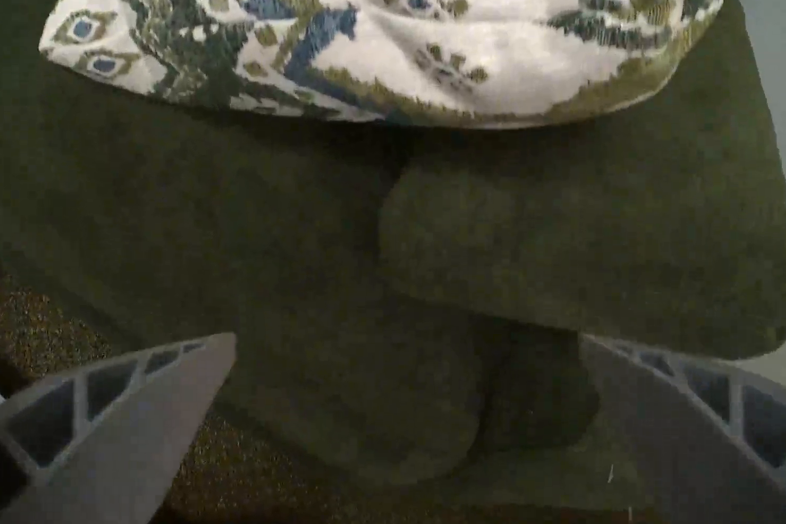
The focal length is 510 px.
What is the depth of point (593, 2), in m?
0.175
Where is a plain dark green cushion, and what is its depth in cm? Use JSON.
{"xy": [640, 223], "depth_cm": 30.1}
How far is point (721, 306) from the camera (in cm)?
28.7
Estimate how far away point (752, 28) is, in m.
1.014
